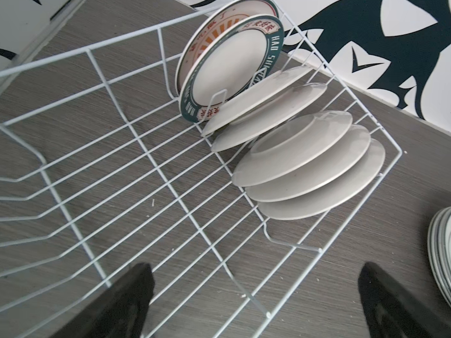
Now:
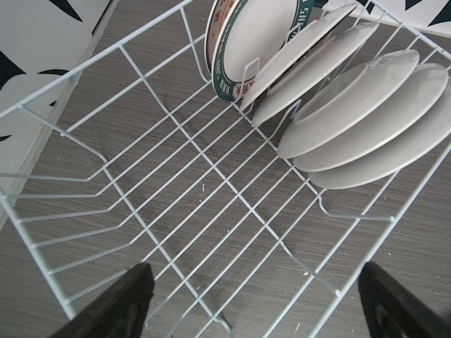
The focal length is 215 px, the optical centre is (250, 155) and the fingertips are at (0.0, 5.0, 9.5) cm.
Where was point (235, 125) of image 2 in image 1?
[195, 145]
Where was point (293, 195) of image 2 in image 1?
[241, 220]
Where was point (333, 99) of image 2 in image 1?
[287, 140]
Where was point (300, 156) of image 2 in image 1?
[252, 186]
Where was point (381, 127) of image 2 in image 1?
[320, 172]
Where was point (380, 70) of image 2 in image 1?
[325, 123]
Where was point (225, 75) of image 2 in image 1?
[192, 99]
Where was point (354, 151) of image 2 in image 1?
[297, 189]
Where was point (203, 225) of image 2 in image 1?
[147, 241]
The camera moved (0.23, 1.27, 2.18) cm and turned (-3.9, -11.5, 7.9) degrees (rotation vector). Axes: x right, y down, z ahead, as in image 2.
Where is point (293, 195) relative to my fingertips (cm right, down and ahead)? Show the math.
Match in image 1: (241, 220)
Lens distortion: small
Without the rotation = (241, 220) rotated by (3.9, 11.5, -7.9) degrees = (292, 203)
Disparity in y = 203 - 195 = 8 px, too small to triangulate
Depth by eye: about 30.7 cm
Right of the camera: about 6.0 cm
Down from the camera: about 5.4 cm
Offset = (right, down, depth) - fingertips = (6.0, 5.4, 30.7) - (0.0, 5.0, 9.5) = (6.0, 0.4, 21.2) cm
Between the fingers? no
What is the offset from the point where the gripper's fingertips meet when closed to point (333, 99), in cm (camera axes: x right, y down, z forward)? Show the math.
Match in image 1: (287, 140)
Lens distortion: small, but non-square pixels can throw off triangulation
Depth by eye: about 21.9 cm
Right of the camera: about 8.4 cm
Down from the camera: about -5.3 cm
Offset = (right, down, depth) - fingertips = (8.4, -5.3, 21.9) - (0.0, 5.0, 9.5) = (8.4, -10.3, 12.4) cm
Between the fingers? no
